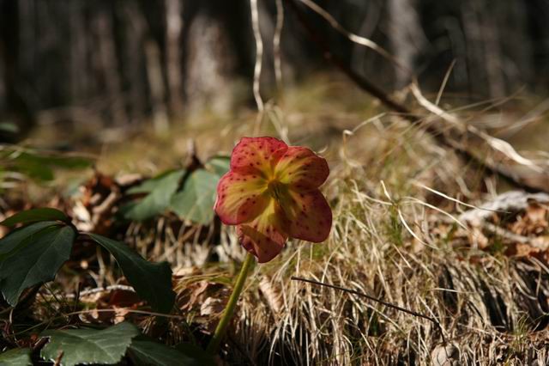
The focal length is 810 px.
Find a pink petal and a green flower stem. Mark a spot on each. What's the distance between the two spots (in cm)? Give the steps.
Pink petal: at (264, 234), depth ≈ 41.9 cm
Green flower stem: at (230, 306), depth ≈ 43.1 cm
Difference across the image ≈ 4.3 cm
Depth difference = 43.1 - 41.9 = 1.2 cm
Distance = √(difference across the image² + depth difference²) = √(4.3² + 1.2²) = 4.5 cm
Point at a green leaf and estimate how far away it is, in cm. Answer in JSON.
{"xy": [41, 162], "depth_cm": 64.6}
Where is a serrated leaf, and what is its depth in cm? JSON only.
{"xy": [142, 274], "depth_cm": 42.2}
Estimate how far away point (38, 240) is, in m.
0.429
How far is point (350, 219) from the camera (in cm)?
56.1
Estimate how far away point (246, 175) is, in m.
0.418
